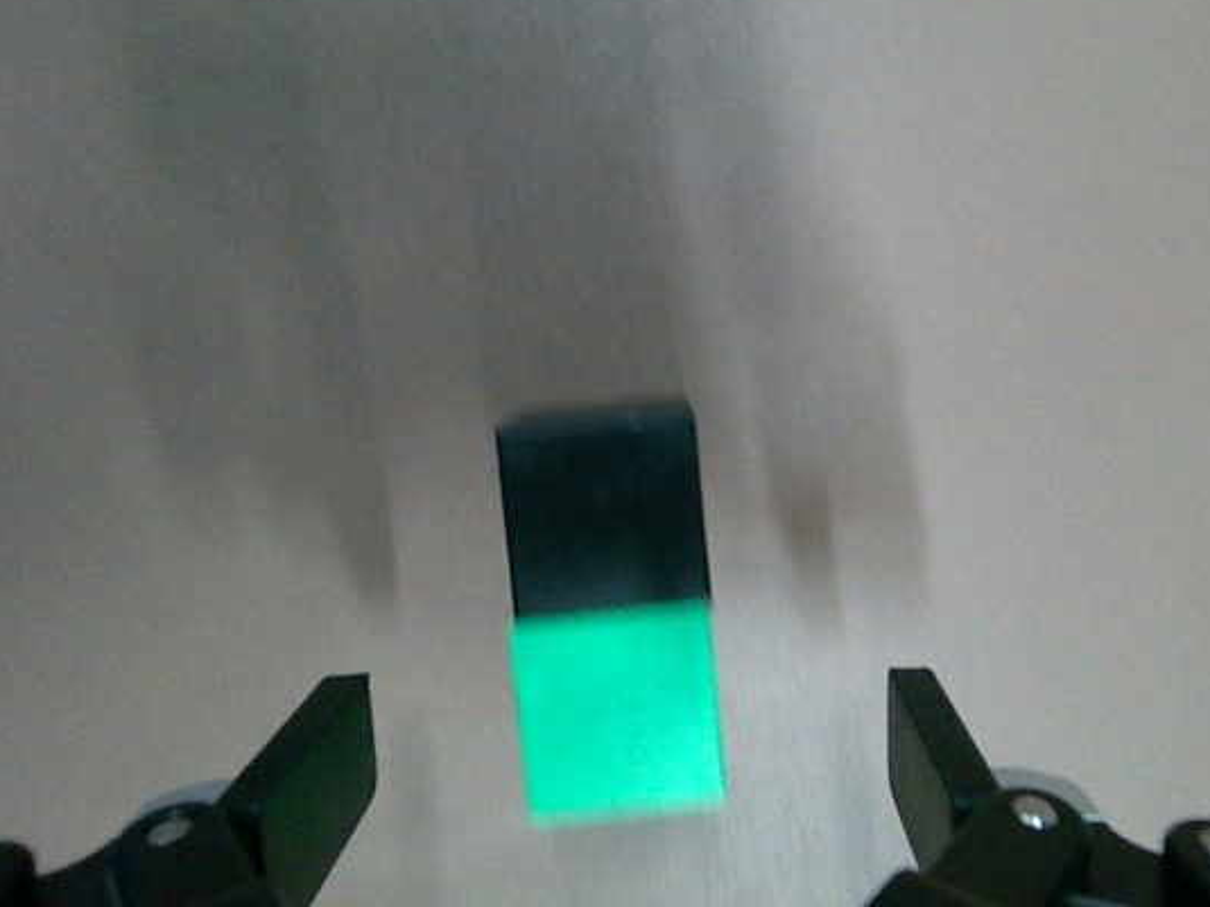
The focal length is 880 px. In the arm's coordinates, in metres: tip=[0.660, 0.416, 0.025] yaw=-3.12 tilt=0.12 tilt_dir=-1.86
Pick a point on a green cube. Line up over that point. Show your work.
Green cube: pixel (618, 711)
Where the gripper would land: (630, 686)
Error right in the image ≈ -0.002 m
Error up in the image ≈ 0.005 m (as if seen from straight overhead; perspective puts the point's pixel below the landing spot)
Image right, in the arm's axes = (cos(yaw), sin(yaw)) = (cos(-3.12), sin(-3.12)) = (-1.000, -0.022)
Image up, in the arm's axes = (-sin(yaw), cos(yaw)) = (0.022, -1.000)
Move = error right × image right + error up × image up = -0.002 × (-1.000, -0.022) + 0.005 × (0.022, -1.000) = (0.002, -0.005) m
Goal = tip + move = (0.660, 0.416) + (0.002, -0.005) = (0.662, 0.411) m
Length of the move = √(0.002² + (-0.005)²) = 0.005 m
Lined up before moving (within 0.02 m)? 0.005 < 0.02, so yes
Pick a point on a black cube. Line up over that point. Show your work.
Black cube: pixel (605, 503)
Where the gripper would land: (630, 686)
Error right in the image ≈ -0.004 m
Error up in the image ≈ 0.038 m
Image right, in the arm's axes = (cos(yaw), sin(yaw)) = (cos(-3.12), sin(-3.12)) = (-1.000, -0.022)
Image up, in the arm's axes = (-sin(yaw), cos(yaw)) = (0.022, -1.000)
Move = error right × image right + error up × image up = -0.004 × (-1.000, -0.022) + 0.038 × (0.022, -1.000) = (0.005, -0.038) m
Goal = tip + move = (0.660, 0.416) + (0.005, -0.038) = (0.665, 0.378) m
Length of the move = √(0.005² + (-0.038)²) = 0.038 m
Lined up before moving (within 0.02 m)? 0.038 ≥ 0.02, so no
